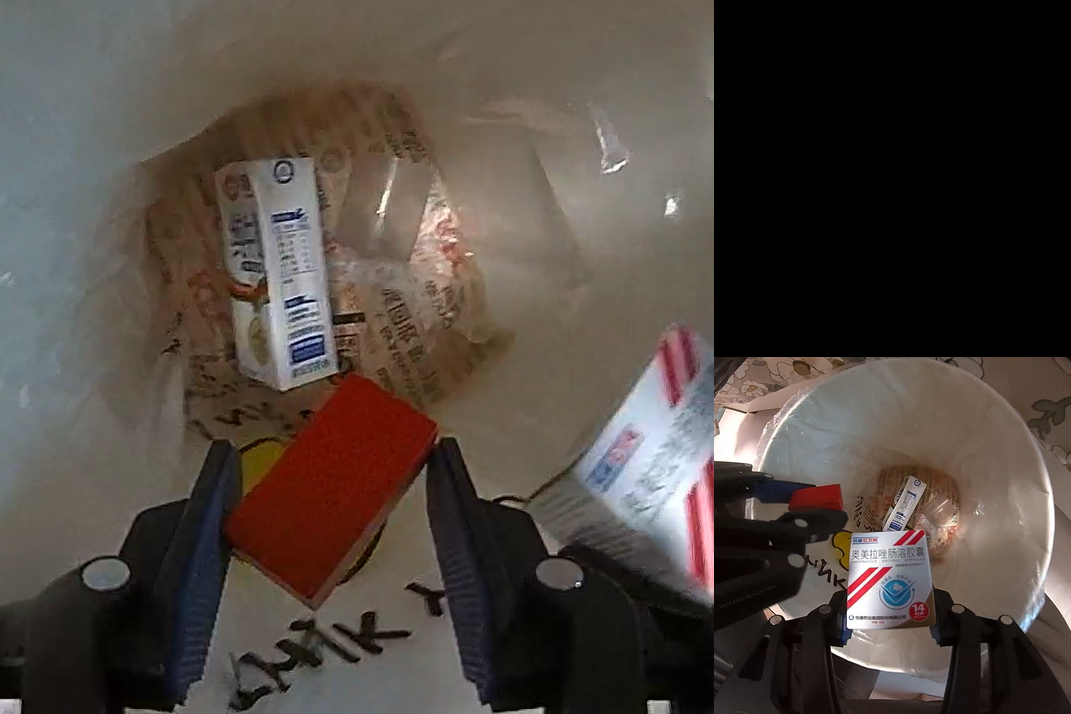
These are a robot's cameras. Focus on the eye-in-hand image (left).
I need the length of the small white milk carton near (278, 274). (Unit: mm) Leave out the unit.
120
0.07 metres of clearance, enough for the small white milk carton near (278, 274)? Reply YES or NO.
YES.
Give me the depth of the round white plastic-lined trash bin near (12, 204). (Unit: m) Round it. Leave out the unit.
0.10
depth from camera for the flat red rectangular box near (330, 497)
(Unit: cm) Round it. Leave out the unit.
10
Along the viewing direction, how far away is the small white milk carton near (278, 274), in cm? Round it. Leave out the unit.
31
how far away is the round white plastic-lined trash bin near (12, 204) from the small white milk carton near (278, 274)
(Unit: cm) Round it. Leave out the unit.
22
